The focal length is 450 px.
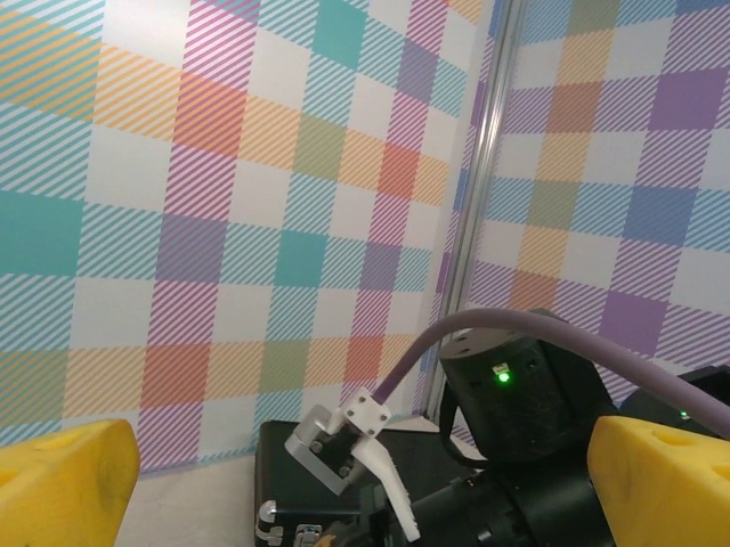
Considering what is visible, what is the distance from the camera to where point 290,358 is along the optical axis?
0.740 meters

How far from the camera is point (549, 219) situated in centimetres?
83.6

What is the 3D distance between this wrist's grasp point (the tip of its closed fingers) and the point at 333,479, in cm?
15.0

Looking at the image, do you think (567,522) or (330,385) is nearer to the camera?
(567,522)

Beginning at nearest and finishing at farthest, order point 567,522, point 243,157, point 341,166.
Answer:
point 567,522, point 243,157, point 341,166

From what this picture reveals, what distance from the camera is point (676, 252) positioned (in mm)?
680

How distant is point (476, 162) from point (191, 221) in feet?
1.957

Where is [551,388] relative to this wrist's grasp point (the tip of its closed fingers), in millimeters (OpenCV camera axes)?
(93, 20, 124)

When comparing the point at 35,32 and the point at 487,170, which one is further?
the point at 487,170

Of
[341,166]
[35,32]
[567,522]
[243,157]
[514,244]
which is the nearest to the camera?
[567,522]

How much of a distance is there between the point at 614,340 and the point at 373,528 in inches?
25.87

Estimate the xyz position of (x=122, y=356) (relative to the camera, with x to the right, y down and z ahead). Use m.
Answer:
(-0.300, 0.103, 0.566)

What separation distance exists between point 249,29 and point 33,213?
0.350m

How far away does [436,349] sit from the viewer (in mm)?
970

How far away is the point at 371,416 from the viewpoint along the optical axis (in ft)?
0.731

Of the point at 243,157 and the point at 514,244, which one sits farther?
the point at 514,244

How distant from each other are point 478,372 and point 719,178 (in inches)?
26.00

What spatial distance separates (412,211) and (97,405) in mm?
599

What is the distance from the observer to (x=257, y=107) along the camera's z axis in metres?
0.620

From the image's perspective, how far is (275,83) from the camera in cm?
62.9

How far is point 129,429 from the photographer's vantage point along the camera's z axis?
91 millimetres

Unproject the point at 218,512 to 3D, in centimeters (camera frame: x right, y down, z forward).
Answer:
(-16.9, 28.7, 53.7)

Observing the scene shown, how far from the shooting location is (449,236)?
0.946 m

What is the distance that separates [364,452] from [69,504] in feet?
0.543

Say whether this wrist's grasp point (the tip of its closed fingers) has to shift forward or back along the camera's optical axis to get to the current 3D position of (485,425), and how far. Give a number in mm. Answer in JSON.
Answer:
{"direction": "forward", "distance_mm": 132}

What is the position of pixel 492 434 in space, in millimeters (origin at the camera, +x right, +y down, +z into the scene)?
(67, 80, 223)

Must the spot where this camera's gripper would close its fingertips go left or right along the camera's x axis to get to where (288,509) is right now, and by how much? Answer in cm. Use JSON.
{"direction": "left", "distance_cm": 7.5}
